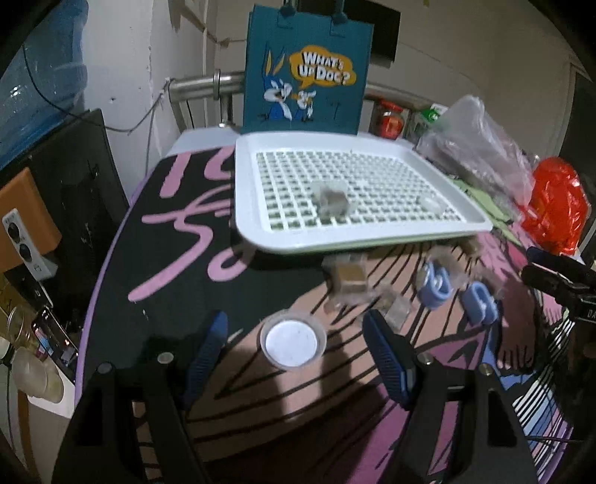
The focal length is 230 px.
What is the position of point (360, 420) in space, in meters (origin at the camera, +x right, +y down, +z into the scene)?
(0.039, 0.102, 0.107)

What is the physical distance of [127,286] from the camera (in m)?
0.153

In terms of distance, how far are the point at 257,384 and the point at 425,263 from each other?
0.568 feet

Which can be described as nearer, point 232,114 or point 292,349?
point 292,349

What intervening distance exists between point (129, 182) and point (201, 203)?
0.985 feet

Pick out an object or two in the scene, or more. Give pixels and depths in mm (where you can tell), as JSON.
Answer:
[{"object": "white slatted tray", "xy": [358, 238], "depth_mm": 165}, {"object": "small clear box", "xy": [332, 199]}, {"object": "teal bag", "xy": [306, 75], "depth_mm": 363}, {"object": "round white-bottomed cup", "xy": [293, 341], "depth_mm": 143}]

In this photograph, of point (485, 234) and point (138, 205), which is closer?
point (138, 205)

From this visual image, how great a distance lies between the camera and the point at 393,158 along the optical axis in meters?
0.379

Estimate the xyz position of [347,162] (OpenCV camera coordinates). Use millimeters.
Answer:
(82, -139, 330)

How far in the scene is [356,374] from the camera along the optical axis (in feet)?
0.424

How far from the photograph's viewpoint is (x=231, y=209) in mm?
236

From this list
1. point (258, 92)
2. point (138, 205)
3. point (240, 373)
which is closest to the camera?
point (240, 373)

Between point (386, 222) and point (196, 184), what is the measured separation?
0.235 m

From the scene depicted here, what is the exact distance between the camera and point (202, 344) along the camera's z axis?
80 mm

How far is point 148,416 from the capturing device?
4.2 centimetres

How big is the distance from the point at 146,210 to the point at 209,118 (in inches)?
36.70

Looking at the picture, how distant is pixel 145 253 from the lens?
0.588 feet

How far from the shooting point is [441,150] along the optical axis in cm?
40.7
